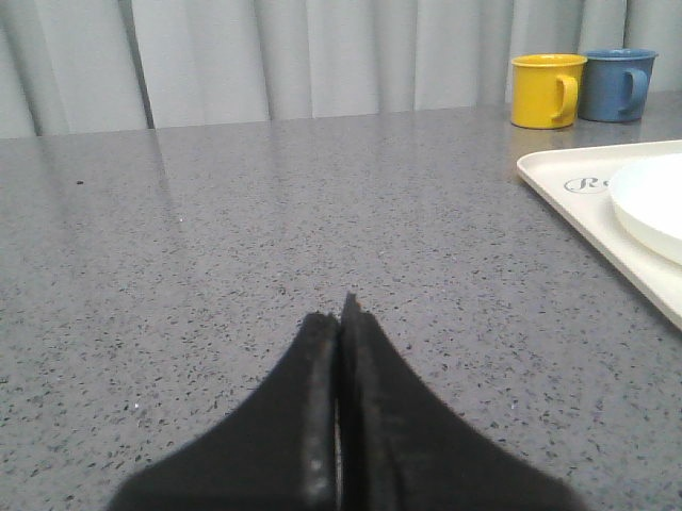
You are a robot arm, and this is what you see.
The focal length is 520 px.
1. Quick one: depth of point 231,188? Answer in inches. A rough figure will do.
Point 231,188 sits about 18 in away.
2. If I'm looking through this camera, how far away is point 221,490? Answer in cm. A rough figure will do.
It's 5 cm away.
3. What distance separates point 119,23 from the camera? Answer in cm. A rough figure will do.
65 cm, roughly.
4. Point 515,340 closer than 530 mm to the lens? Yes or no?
Yes
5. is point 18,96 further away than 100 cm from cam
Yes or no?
No
